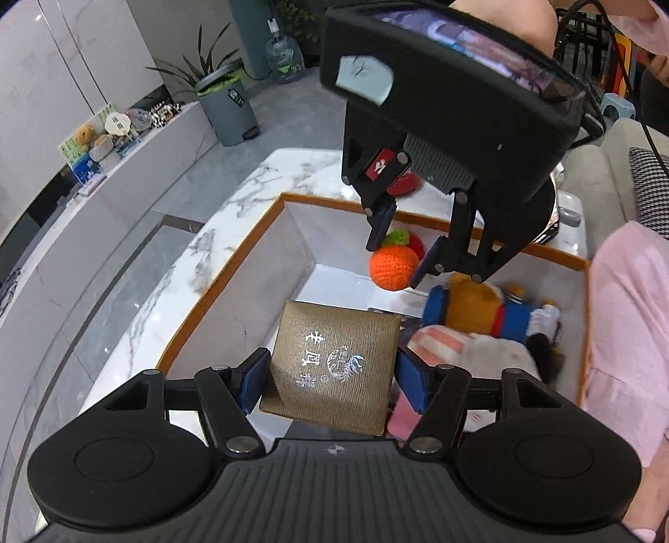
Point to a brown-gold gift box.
x=333, y=368
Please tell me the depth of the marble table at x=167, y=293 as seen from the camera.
0.424 metres
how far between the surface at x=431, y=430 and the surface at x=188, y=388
0.076 metres
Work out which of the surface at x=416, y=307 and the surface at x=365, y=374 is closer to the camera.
the surface at x=365, y=374
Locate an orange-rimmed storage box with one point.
x=234, y=276
